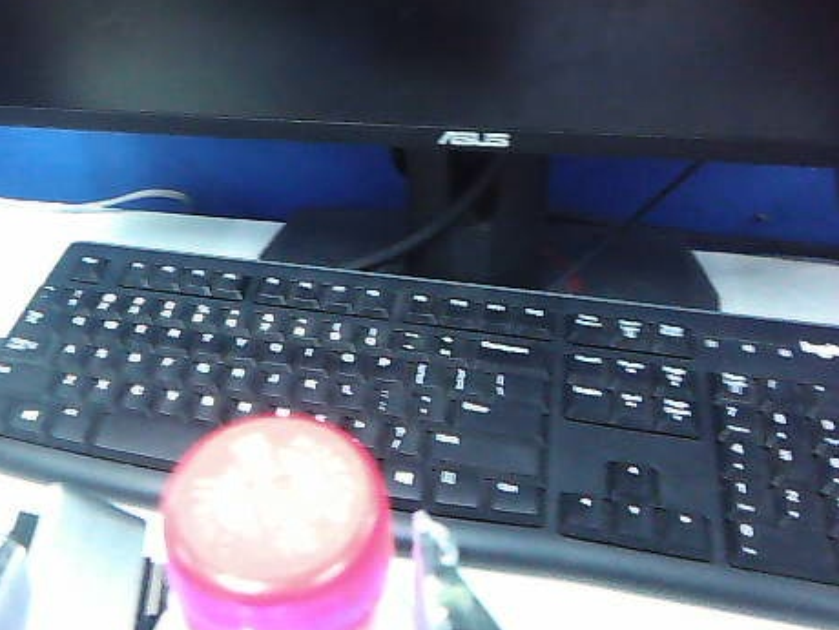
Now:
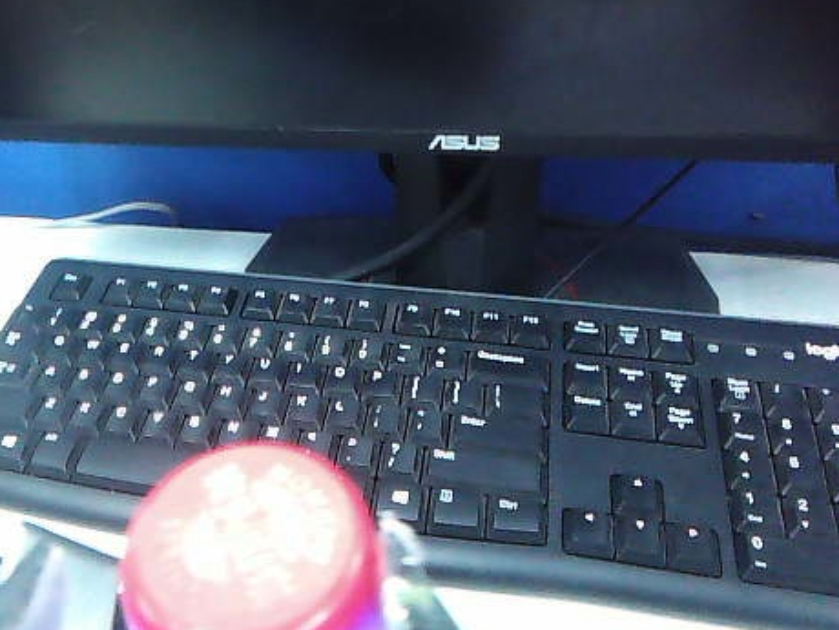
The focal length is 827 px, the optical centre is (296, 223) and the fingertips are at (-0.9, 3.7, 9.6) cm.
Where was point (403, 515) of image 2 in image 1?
[407, 495]
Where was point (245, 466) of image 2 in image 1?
[270, 435]
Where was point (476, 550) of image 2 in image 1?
[476, 530]
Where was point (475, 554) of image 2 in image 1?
[475, 533]
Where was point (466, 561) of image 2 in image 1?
[466, 540]
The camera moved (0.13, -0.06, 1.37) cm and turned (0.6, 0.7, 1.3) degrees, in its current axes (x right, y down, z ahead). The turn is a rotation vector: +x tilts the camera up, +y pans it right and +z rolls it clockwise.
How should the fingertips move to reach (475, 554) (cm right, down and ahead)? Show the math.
In image 1: (475, 533)
Lens distortion: small, but there's too little parallax to triangulate reliably
Depth ≈ 33.4 cm
Right of the camera ≈ 7.2 cm
Down from the camera ≈ 13.2 cm
From the fingertips = (right, down, depth) - fingertips = (7.2, 13.2, 33.4) - (-0.9, 3.7, 9.6) = (8.1, 9.5, 23.8) cm
If I closed now, would that point be between the fingertips? no
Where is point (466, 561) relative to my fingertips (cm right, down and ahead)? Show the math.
In image 1: (466, 540)
Lens distortion: small, but there's too little parallax to triangulate reliably
Depth ≈ 33.4 cm
Right of the camera ≈ 6.8 cm
Down from the camera ≈ 13.5 cm
From the fingertips = (right, down, depth) - fingertips = (6.8, 13.5, 33.4) - (-0.9, 3.7, 9.6) = (7.7, 9.8, 23.8) cm
If I closed now, would that point be between the fingertips? no
